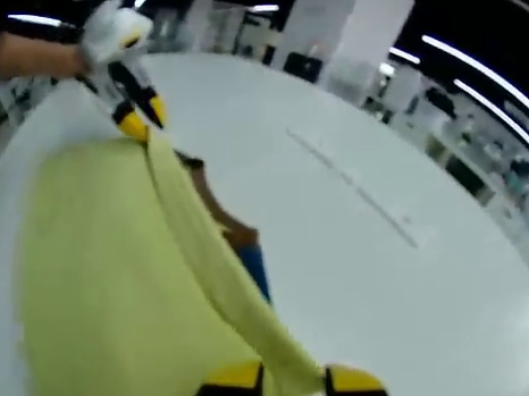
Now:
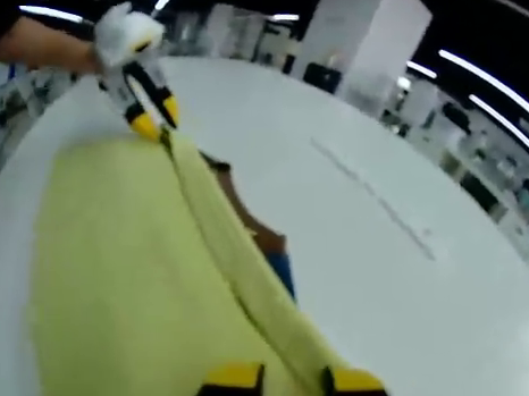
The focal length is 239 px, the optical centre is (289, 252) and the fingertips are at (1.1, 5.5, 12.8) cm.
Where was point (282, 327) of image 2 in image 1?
[254, 326]
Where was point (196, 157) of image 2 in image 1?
[171, 155]
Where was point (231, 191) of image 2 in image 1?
[203, 187]
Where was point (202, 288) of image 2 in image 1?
[177, 286]
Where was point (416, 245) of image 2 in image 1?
[397, 233]
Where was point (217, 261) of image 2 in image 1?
[189, 261]
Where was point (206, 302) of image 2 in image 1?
[181, 299]
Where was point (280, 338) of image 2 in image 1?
[254, 337]
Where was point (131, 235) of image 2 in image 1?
[112, 238]
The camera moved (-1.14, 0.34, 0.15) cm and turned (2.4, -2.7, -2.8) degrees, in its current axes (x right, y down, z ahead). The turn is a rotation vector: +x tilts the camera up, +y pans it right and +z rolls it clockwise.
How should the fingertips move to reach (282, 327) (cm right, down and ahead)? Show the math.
Same point in image 1: (254, 326)
Lens distortion: small
Without the rotation = (254, 326) rotated by (-2.4, 2.7, 2.8) degrees = (261, 335)
Disparity in x = 261 - 282 = -21 px
Pixels from centre = 261 - 289 = -28 px
Depth = (focal length * move right - pixels from centre * move ahead) / disparity = (239 * (-1.14) - (-28) * 0.15) / (-21) = (-272.46 - (-4.2)) / (-21) = -268.26 / (-21) = 12.8 cm
Right of the camera: about -0.4 cm
Down from the camera: about 4.2 cm
From the fingertips = (right, down, depth) - fingertips = (-0.4, 4.2, 12.8) - (1.1, 5.5, 12.8) = (-1.5, -1.3, 0.0) cm
If I closed now, would that point be between the fingertips? maybe
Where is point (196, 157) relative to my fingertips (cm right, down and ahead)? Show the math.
Same point in image 1: (171, 155)
Lens distortion: too large to triangulate
Depth by eye: about 23.1 cm
Right of the camera: about -10.1 cm
Down from the camera: about -10.4 cm
From the fingertips = (right, down, depth) - fingertips = (-10.1, -10.4, 23.1) - (1.1, 5.5, 12.8) = (-11.2, -15.9, 10.3) cm
If I closed now, would that point be between the fingertips? no
